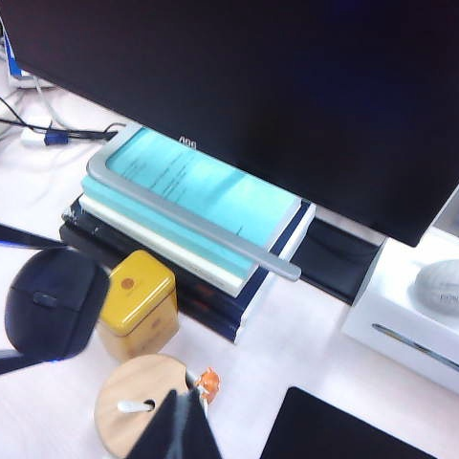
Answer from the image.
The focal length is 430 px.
Relative to the gripper, how far over to the left or right is the yellow tin seen at <139, 291>? Give it in metres.
left by 0.081
Report the distance the yellow tin seen at <139, 291> lies ahead of the fingertips along the gripper's heading. Give it in metres. Just the number.
0.278
